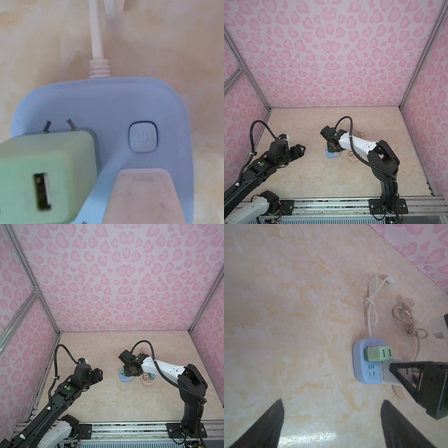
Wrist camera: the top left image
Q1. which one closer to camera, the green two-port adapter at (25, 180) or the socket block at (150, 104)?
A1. The nearer one is the green two-port adapter.

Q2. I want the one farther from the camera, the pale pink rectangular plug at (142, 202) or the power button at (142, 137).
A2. The power button is farther.

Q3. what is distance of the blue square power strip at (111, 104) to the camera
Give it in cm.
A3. Depth: 12 centimetres.

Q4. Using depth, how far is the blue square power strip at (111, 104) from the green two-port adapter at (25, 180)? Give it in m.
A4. It comes to 0.06 metres.

